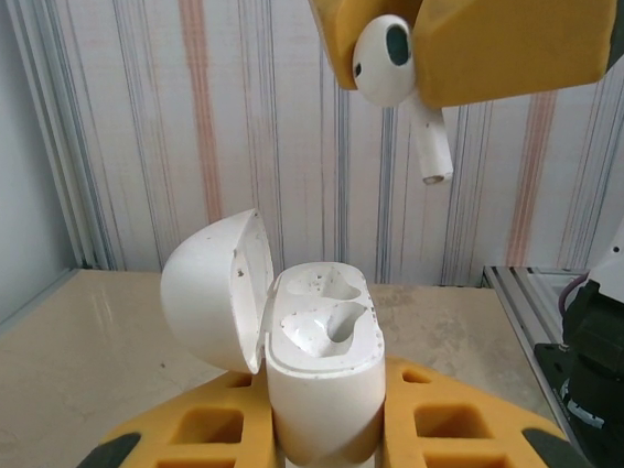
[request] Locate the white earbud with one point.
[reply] (388, 61)
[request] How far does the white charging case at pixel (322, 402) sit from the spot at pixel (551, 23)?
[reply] around 7.2 centimeters
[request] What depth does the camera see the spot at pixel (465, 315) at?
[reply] around 62.4 centimeters
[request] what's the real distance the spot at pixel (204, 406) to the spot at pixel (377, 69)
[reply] around 6.4 centimeters
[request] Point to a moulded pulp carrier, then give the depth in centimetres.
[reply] No moulded pulp carrier in view, so I can't say.
